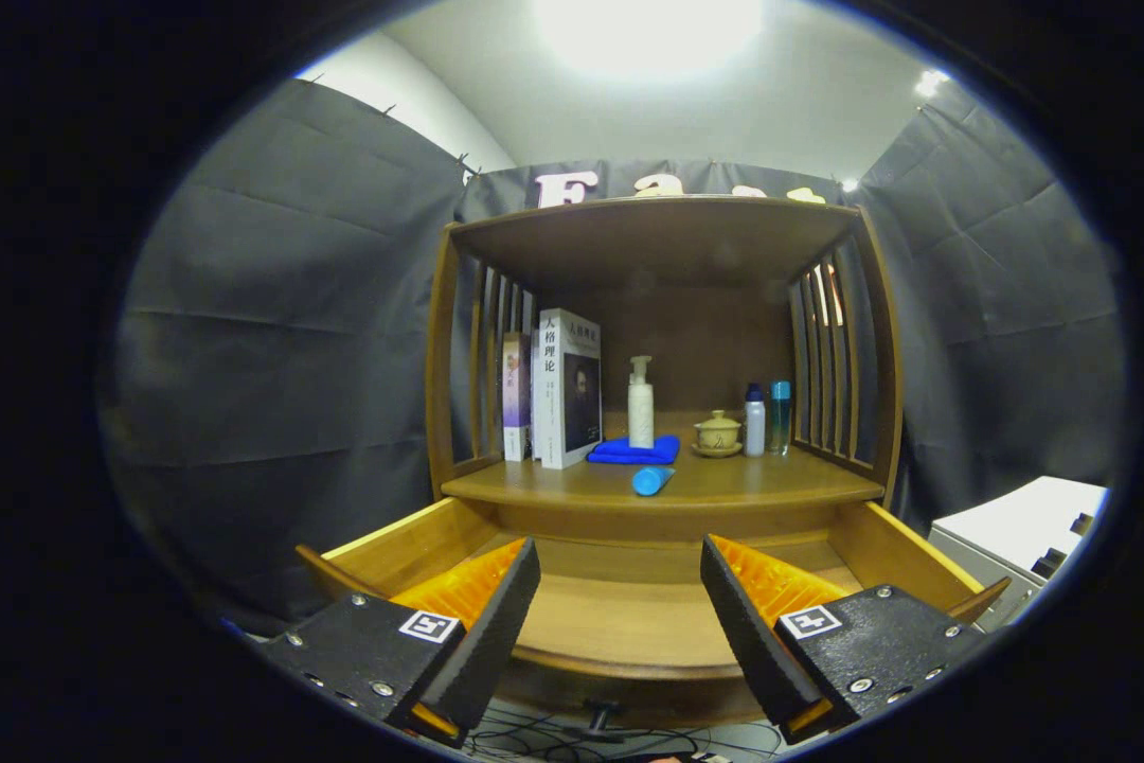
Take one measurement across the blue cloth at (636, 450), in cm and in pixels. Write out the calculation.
Actual size ≈ 13.6 cm
Edges: (594, 450), (679, 450)
Size in the image = 679 - 594 = 85 px
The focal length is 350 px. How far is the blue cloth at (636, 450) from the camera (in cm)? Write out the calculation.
Depth = focal length * actual size / size in the image = 350 * 13.6 / 85 = 56.0 cm
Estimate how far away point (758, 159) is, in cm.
144.9
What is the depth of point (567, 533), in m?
0.45
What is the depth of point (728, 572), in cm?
10.7
